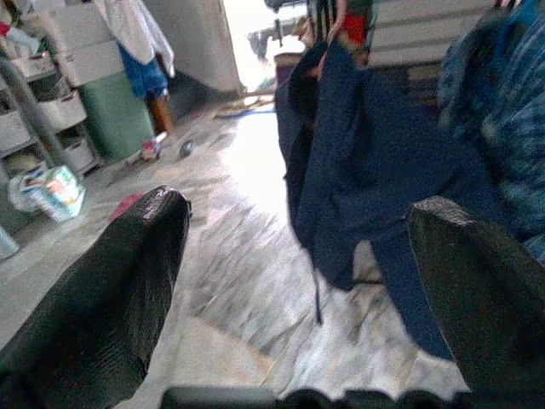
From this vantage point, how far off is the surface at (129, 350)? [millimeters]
66

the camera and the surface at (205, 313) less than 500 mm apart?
nope

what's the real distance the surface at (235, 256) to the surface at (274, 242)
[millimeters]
155

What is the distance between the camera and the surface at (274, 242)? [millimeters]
1299

